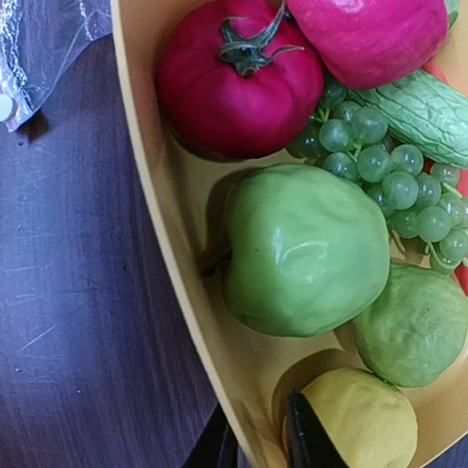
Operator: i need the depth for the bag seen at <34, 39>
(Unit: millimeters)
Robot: 133 mm
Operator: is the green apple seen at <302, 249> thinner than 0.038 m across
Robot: Nope
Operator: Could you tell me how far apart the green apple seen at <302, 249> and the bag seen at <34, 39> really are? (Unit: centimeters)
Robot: 18.1 cm
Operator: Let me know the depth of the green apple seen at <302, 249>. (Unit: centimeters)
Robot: 11.0 cm
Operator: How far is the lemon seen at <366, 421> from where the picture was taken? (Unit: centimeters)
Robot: 13.4 cm
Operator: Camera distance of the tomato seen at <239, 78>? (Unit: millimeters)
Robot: 118 mm
